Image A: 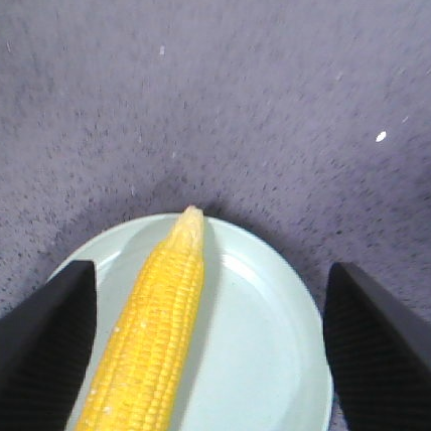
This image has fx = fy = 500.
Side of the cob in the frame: left.
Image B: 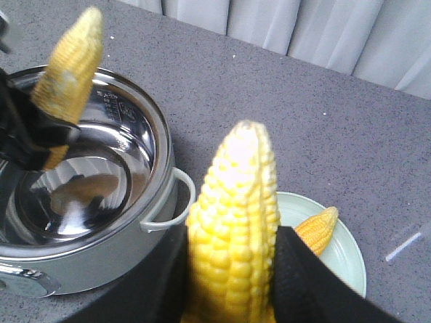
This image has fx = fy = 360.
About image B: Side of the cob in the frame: left.
